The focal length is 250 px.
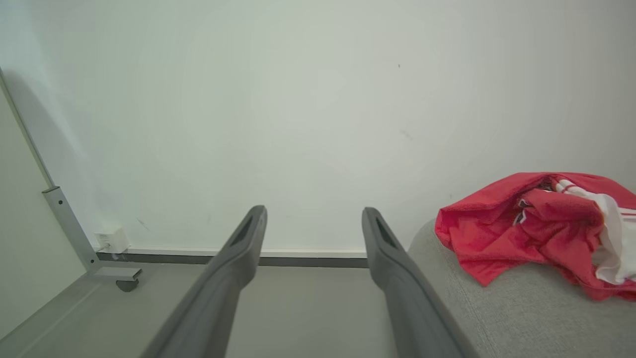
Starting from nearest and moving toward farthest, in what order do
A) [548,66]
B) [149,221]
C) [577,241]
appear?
[577,241], [548,66], [149,221]

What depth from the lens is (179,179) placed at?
2.539ft

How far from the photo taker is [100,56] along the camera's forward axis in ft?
2.114

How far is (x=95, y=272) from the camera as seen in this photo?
0.807 meters

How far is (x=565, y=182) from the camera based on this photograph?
263 mm

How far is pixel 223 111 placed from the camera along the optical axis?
66.0cm

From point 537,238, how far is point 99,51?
1.033 meters

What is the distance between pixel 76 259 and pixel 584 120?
1.477 metres

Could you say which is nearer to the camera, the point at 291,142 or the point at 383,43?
the point at 383,43

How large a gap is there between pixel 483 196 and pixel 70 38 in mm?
1055

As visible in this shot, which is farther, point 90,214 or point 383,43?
point 90,214

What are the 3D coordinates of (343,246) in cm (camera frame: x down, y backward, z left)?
(15.9, -79.3, -8.8)

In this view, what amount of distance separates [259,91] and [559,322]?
0.682 meters

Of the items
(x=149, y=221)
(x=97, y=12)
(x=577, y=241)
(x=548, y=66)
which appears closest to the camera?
(x=577, y=241)

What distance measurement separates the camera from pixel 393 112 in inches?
23.51

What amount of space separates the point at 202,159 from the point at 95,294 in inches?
24.76

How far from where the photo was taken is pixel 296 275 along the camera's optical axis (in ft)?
2.689

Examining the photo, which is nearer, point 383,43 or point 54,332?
point 383,43

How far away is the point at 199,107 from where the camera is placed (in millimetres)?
666

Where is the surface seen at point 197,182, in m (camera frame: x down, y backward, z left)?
(-0.050, -0.768, 0.376)

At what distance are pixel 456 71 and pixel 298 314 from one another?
28.68 inches

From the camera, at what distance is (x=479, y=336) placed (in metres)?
0.253

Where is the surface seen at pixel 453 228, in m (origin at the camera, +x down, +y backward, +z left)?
(0.044, -0.348, -0.199)
